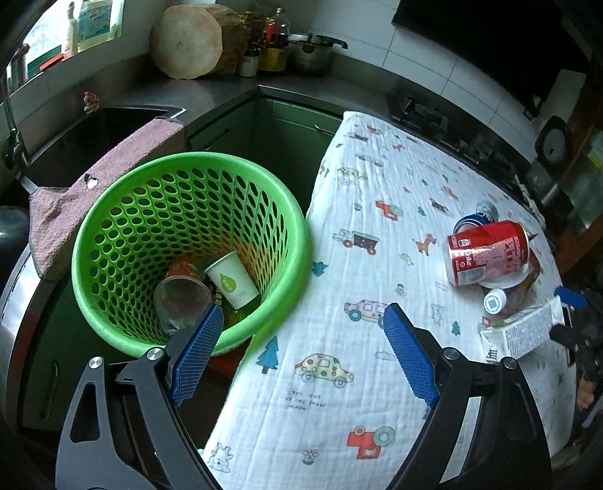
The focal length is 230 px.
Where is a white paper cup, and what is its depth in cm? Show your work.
Position in the image: (234, 279)
Opposite edges: (219, 291), (249, 274)
Span in pixels = sqrt((249 - 219)**2 + (291 - 274)**2) = 34 px
Actual span ~ 5.6 cm
Depth = focal length * actual span / span in pixels = 230 * 5.6 / 34 = 37.9 cm
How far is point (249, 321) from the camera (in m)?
0.171
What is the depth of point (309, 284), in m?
0.219
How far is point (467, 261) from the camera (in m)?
0.212
